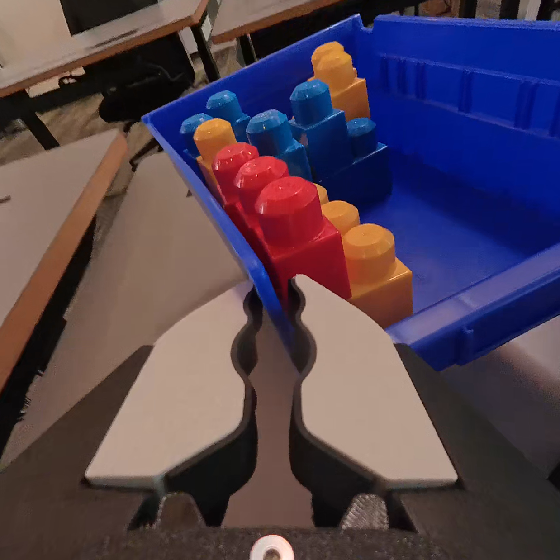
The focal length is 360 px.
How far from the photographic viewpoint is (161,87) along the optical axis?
77.62 inches

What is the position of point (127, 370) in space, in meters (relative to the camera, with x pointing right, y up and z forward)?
(-0.036, -0.022, 0.083)

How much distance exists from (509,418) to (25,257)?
1.680 ft

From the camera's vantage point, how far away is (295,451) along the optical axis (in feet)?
0.229

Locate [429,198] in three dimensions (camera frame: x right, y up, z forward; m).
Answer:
(0.113, 0.059, 0.283)

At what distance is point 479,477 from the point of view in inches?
2.41

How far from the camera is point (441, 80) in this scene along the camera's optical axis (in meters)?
0.272

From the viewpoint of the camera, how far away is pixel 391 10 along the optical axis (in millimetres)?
1572

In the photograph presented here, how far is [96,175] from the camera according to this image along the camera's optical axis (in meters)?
0.567

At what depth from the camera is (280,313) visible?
13.1cm

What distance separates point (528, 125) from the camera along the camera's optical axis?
8.89 inches

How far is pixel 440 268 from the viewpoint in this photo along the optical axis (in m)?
0.229

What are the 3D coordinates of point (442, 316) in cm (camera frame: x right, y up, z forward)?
(6.1, -1.5, 13.7)
